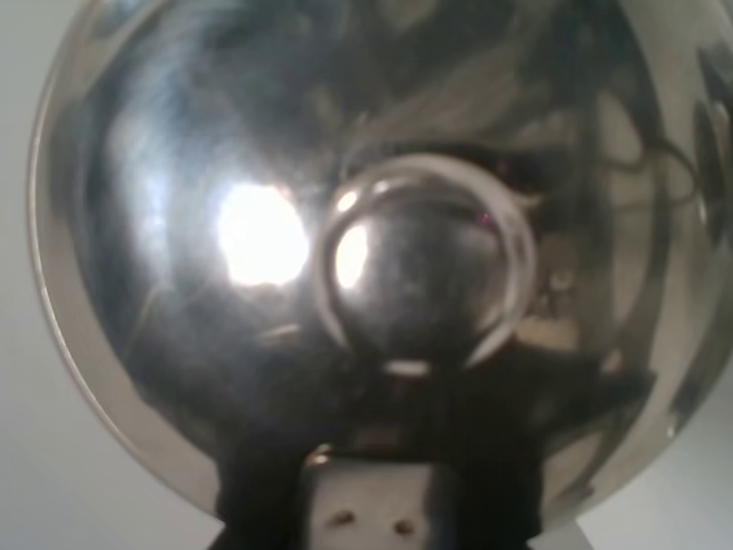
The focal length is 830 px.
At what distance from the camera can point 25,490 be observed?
30.6 centimetres

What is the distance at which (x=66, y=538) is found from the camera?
31.0cm

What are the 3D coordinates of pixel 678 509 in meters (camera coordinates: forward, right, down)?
(0.219, 0.081, 0.061)

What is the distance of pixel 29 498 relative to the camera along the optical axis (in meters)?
0.307

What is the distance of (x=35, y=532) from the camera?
1.017 feet

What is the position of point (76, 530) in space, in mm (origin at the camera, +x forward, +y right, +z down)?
(309, -108, 95)

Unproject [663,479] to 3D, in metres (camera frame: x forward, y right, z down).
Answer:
(0.219, 0.077, 0.053)

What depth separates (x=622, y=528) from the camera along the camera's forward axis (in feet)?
0.799

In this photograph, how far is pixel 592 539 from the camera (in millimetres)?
260

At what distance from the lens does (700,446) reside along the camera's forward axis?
0.202m

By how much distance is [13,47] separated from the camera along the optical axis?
0.910 feet

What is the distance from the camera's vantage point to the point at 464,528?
0.317 feet
